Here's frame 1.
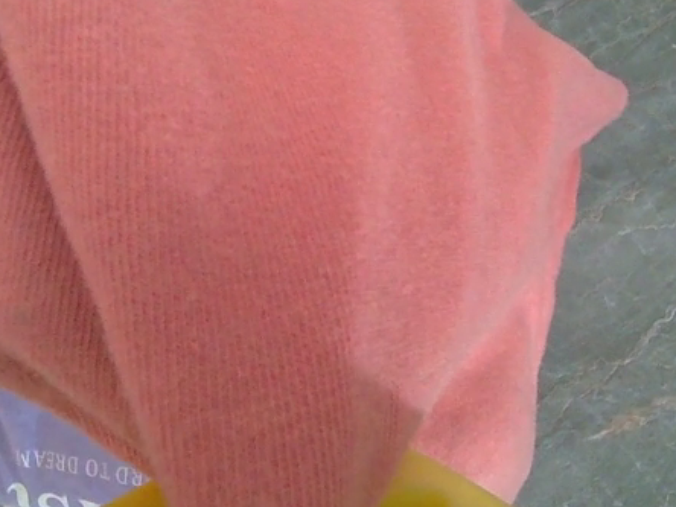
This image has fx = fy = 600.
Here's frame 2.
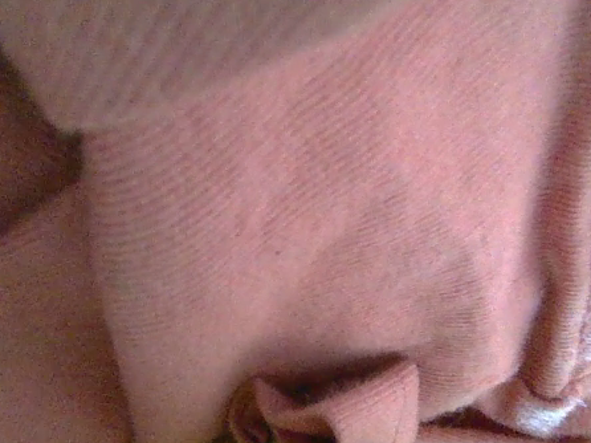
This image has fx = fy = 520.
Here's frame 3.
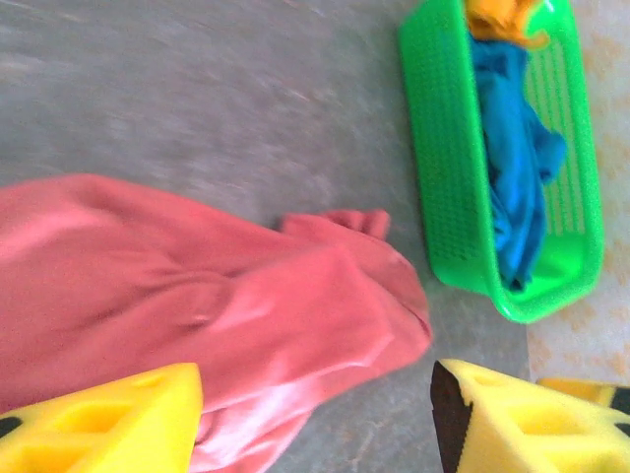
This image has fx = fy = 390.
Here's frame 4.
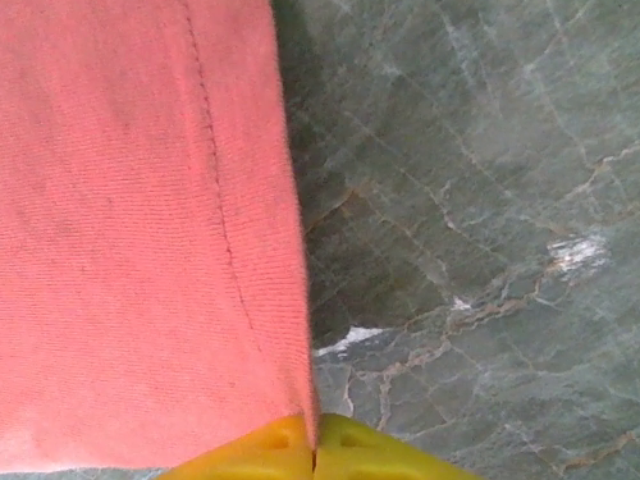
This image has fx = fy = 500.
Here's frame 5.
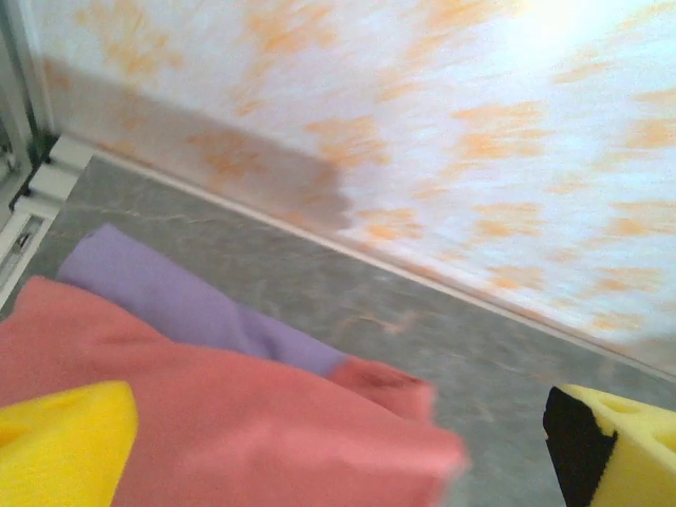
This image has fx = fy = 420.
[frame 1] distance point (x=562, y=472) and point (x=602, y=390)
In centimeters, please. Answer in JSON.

{"result_cm": 5.2}

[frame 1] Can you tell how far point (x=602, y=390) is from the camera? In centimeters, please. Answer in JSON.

{"result_cm": 35.3}

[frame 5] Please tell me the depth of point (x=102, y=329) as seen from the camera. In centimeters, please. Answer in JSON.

{"result_cm": 20.5}

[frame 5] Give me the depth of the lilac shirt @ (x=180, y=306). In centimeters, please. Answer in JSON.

{"result_cm": 23.0}

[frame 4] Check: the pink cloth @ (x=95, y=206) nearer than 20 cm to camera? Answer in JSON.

{"result": true}

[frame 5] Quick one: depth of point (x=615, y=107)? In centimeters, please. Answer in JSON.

{"result_cm": 22.3}

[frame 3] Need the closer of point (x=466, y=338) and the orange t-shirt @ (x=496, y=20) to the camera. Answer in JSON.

{"result": "orange t-shirt @ (x=496, y=20)"}

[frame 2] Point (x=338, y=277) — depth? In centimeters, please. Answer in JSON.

{"result_cm": 5.9}

